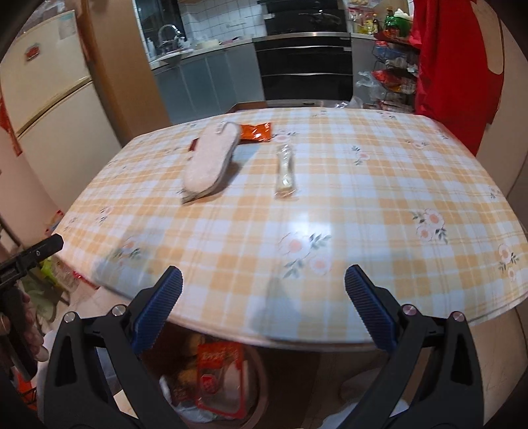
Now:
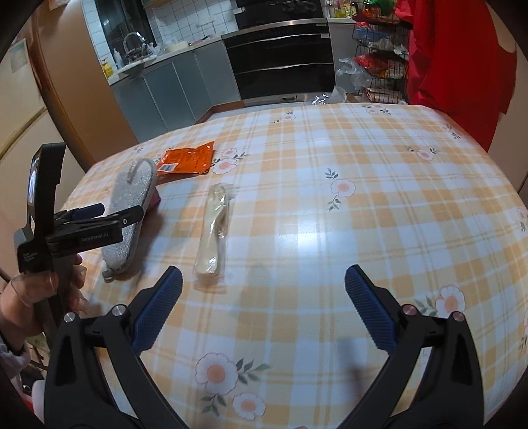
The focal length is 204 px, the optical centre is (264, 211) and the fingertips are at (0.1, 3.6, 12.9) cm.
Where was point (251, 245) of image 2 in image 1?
[310, 177]
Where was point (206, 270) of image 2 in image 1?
[286, 186]
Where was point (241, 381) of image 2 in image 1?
[313, 248]
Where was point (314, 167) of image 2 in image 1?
[344, 144]
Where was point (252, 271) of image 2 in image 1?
[314, 190]
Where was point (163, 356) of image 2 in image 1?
[250, 242]
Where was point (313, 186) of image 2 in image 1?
[344, 153]
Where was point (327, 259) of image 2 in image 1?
[357, 186]
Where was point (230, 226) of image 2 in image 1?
[295, 168]
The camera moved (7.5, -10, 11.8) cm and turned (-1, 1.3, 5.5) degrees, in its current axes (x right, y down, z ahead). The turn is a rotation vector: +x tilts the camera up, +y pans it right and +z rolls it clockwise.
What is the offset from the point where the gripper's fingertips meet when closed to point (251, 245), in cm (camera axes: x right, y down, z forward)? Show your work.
Same point in image 1: (310, 177)
Lens distortion: small
With the camera's turn undone = (310, 177) rotated by (1, -1.3, -5.5) degrees = (302, 169)
Disparity in y = 169 - 245 = -76 px
Pixels from centre = 169 - 211 = -42 px
Depth = (focal length * move down - pixels from centre * move ahead) / disparity = (204 * (-10) - (-42) * 11.8) / (-76) = (-2040 - (-495.6)) / (-76) = -1544.4 / (-76) = 20.3 cm
Right of the camera = (x - centre x) * depth / focal length = (251 - 264) * 20.3 / 204 = -1.3 cm
Down from the camera = (y - centre y) * depth / focal length = (245 - 211) * 20.3 / 204 = 3.4 cm
From the fingertips = (right, down, depth) - fingertips = (-1.3, 3.4, 20.3) - (0.1, 3.6, 12.9) = (-1.4, -0.2, 7.4) cm
Between the fingers? no
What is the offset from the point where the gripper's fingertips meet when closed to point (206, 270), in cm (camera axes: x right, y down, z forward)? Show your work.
Same point in image 1: (286, 186)
Lens distortion: small
With the camera's turn undone = (286, 186) rotated by (1, -1.3, -5.5) degrees = (279, 181)
Disparity in y = 181 - 270 = -89 px
Pixels from centre = 181 - 211 = -30 px
Depth = (focal length * move down - pixels from centre * move ahead) / disparity = (204 * (-10) - (-30) * 11.8) / (-89) = (-2040 - (-354)) / (-89) = -1686 / (-89) = 18.9 cm
Right of the camera: about -5.7 cm
Down from the camera: about 5.9 cm
From the fingertips = (right, down, depth) - fingertips = (-5.7, 5.9, 18.9) - (0.1, 3.6, 12.9) = (-5.8, 2.3, 6.0) cm
Between the fingers? no
